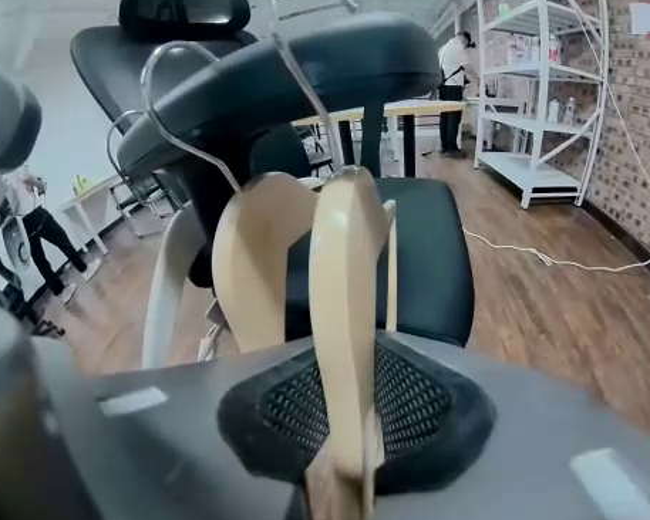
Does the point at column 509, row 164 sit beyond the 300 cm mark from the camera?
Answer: nope
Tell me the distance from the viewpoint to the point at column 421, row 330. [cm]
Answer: 23.2
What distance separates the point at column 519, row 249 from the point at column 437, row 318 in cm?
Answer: 113.8
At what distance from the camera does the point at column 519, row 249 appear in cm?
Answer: 89.4
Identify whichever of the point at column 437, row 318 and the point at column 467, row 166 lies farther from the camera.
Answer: point at column 467, row 166
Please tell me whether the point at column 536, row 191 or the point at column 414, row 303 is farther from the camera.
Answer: point at column 536, row 191
